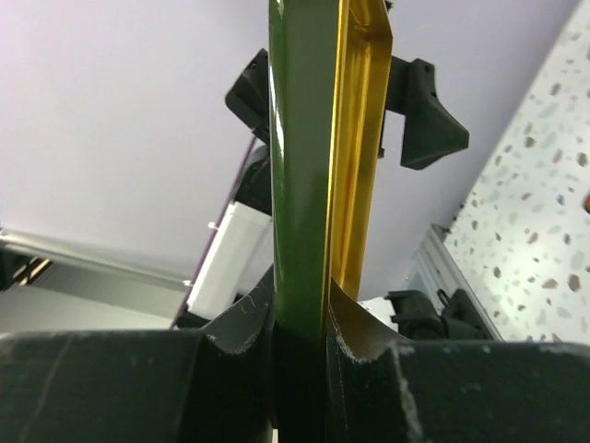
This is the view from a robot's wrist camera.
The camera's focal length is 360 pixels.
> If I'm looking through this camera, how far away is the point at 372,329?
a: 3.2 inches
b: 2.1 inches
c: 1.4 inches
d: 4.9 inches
a: 3.2 inches
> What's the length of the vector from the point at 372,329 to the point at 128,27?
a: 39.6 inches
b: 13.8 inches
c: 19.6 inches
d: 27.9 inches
d: 27.9 inches
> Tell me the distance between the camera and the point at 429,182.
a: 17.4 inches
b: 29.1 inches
b: 29.1 inches
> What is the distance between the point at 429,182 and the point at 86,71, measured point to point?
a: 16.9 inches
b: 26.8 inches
b: 26.8 inches
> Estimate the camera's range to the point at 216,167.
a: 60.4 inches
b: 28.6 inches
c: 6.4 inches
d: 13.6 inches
b: 28.6 inches
